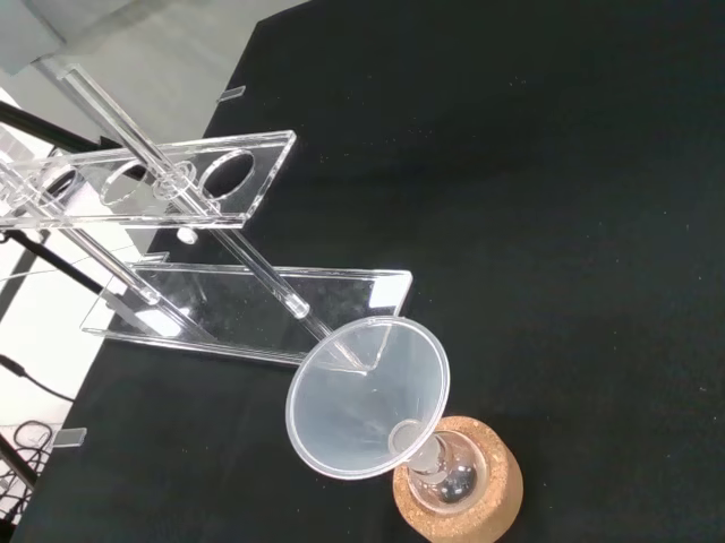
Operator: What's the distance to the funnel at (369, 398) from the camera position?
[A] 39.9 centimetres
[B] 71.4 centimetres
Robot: [A]
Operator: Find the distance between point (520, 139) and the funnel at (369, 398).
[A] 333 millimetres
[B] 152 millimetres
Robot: [A]
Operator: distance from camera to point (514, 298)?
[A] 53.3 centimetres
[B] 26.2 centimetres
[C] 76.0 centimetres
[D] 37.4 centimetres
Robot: [A]
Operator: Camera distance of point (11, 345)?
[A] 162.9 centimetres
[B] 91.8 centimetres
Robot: [A]
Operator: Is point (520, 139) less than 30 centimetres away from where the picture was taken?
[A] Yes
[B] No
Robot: [B]
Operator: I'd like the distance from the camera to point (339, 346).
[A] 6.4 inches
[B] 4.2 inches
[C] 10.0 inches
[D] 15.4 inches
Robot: [D]
